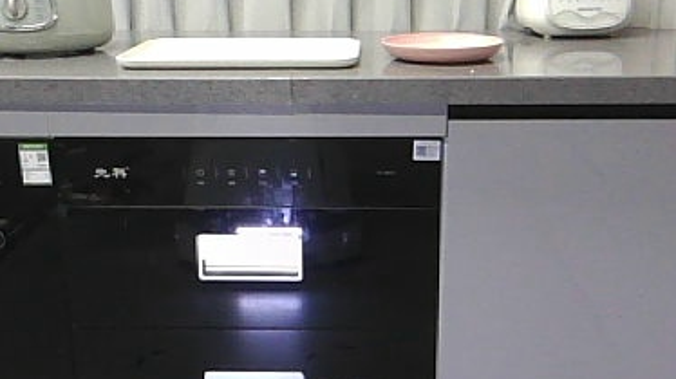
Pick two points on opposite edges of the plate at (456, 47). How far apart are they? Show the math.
Real size ≈ 17.5 cm
Opposite edges: (385, 47), (499, 47)
Size in pixels = 499 - 385 = 114 px
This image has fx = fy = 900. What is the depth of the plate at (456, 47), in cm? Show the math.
Depth = focal length * real size / size in pixels = 900 * 17.5 / 114 = 138.2 cm
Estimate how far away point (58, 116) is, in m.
1.326
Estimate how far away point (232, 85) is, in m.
1.288
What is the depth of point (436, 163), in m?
1.327
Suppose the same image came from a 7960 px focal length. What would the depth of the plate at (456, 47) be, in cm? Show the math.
Depth = focal length * real size / size in pixels = 7960 * 17.5 / 114 = 1221.9 cm
